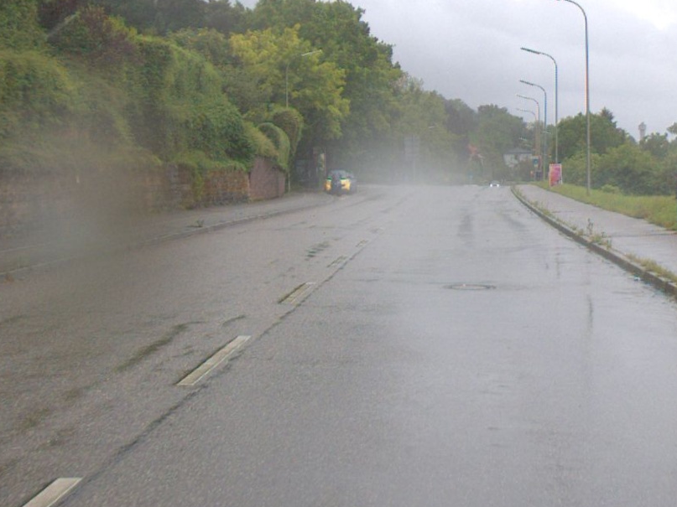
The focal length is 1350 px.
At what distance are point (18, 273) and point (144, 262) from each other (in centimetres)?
383

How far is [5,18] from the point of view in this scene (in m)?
32.8

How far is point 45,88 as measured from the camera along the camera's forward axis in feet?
113

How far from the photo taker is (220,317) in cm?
1457

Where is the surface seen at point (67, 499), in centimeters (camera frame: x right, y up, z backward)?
(-127, -110, -666)

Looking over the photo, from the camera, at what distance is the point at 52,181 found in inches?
1269

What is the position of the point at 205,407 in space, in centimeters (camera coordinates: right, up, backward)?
(-86, -96, -913)

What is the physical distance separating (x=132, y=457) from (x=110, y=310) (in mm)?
7568

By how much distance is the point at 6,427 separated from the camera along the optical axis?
27.8 ft

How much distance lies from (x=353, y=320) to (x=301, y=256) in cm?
1074

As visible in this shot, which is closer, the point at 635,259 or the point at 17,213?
the point at 635,259

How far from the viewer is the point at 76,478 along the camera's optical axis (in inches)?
277

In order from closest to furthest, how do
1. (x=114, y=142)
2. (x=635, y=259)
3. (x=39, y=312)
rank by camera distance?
(x=39, y=312) < (x=635, y=259) < (x=114, y=142)

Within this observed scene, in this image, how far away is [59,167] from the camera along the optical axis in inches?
1281

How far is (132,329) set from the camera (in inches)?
533

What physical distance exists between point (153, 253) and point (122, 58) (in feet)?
48.4

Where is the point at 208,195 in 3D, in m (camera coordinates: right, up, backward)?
(-4.71, 2.05, -50.30)

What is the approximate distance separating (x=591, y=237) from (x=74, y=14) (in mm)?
17574

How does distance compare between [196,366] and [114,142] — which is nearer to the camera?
[196,366]

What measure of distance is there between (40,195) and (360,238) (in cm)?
719

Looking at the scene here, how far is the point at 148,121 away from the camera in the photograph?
4819cm

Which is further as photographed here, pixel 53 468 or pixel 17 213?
pixel 17 213

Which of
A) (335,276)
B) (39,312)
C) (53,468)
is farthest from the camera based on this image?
(335,276)
